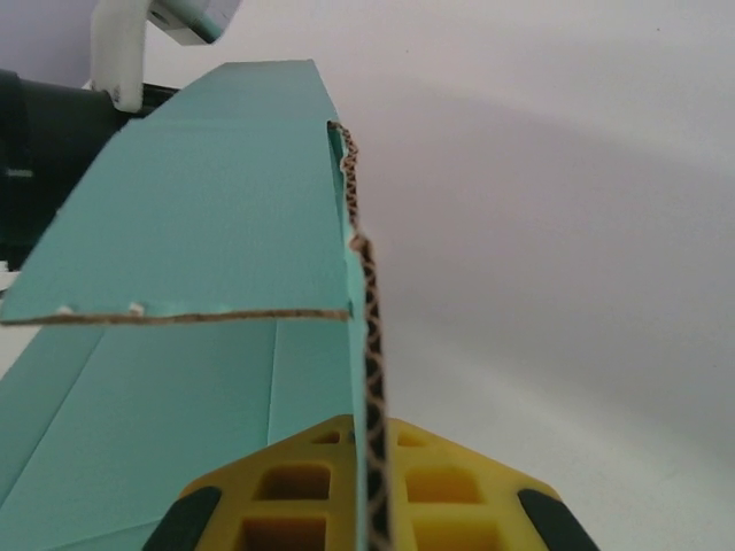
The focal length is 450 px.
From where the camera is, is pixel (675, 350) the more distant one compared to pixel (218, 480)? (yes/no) Yes.
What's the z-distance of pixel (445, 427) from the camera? Around 0.259 metres.
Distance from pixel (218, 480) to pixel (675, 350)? Around 0.255 metres.
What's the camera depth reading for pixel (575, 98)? Around 0.332 metres.
